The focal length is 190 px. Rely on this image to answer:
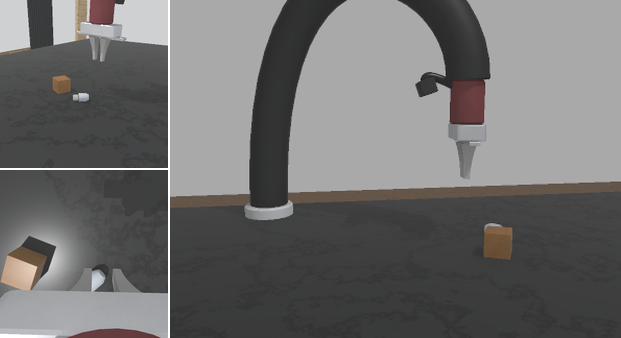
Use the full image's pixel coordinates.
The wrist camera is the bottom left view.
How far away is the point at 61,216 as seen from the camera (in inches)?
8.96

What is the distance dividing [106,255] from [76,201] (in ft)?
0.25

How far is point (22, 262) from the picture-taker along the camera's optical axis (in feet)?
0.69

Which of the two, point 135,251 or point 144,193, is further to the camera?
point 135,251

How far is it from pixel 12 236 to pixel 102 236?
11.7 cm

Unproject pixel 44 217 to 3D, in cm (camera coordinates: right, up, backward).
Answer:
(-4.9, 4.5, -23.0)

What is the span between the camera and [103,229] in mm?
227

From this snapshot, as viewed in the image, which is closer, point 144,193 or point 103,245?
point 144,193

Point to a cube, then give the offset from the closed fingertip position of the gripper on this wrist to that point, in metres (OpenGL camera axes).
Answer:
(23, 268), offset (-0.083, -0.001, -0.072)

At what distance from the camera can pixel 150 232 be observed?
0.22m

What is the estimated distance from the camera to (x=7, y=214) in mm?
234

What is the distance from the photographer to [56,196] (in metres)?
0.22

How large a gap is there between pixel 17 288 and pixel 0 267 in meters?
0.04

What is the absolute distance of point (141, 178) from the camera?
205 mm

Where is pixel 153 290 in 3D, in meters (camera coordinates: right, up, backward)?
(0.092, -0.048, -0.245)

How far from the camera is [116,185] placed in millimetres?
210

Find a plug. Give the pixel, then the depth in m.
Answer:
[97, 279], 0.226 m
